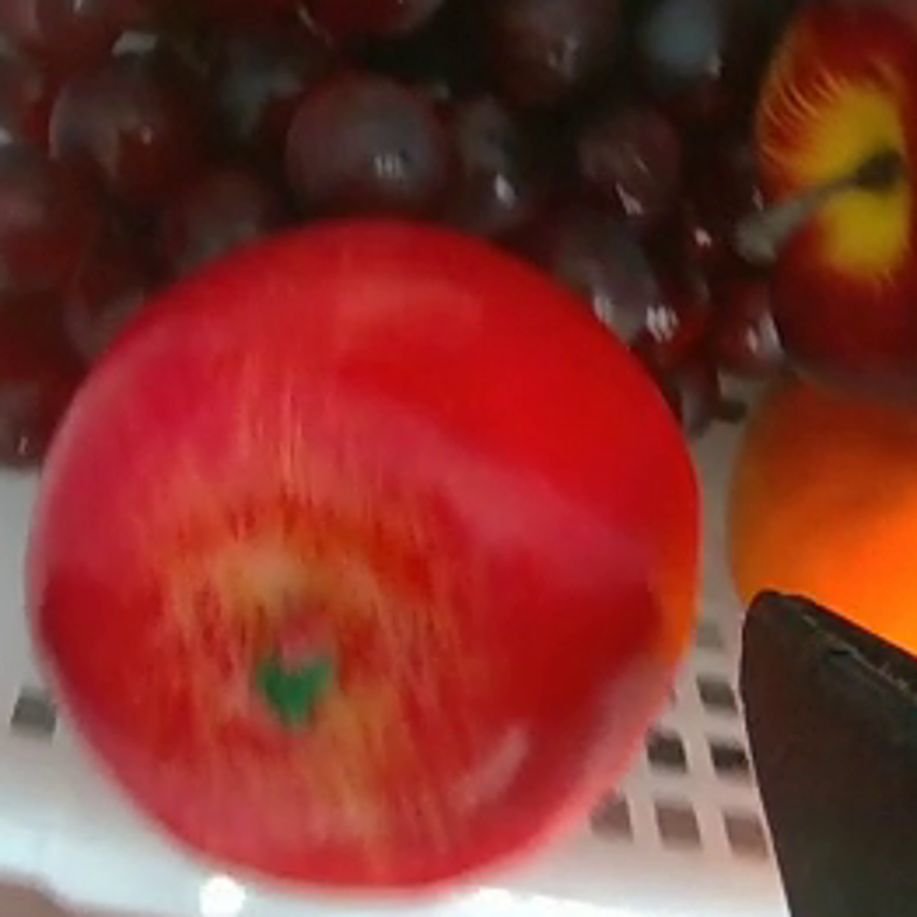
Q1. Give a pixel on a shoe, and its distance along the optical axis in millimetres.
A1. not found

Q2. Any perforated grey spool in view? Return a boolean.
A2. false

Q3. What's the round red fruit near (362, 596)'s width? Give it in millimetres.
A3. 73

